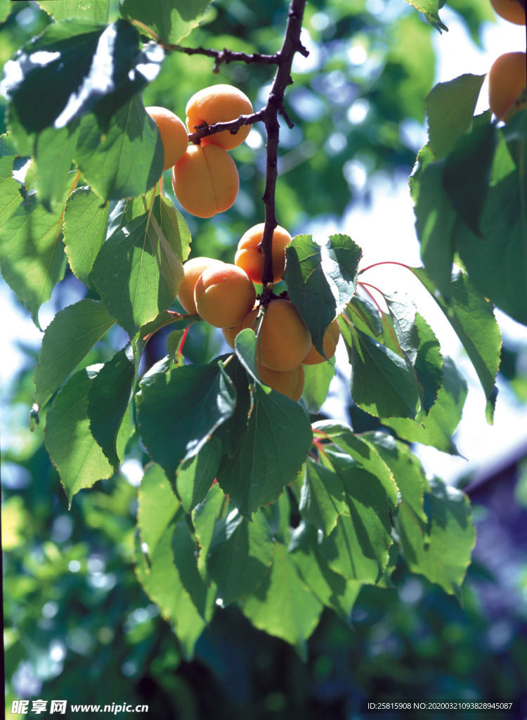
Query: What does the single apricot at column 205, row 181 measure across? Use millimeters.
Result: It's about 40 millimeters across.
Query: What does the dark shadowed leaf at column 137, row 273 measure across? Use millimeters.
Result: It's about 52 millimeters across.
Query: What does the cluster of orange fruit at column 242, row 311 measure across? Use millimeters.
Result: It's about 97 millimeters across.
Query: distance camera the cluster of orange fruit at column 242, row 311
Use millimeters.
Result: Around 498 millimeters.
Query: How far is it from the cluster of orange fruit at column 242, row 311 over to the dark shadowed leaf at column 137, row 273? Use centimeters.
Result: Approximately 6.8 centimeters.
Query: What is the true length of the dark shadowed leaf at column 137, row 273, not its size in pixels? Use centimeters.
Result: My estimate is 8.2 centimeters.
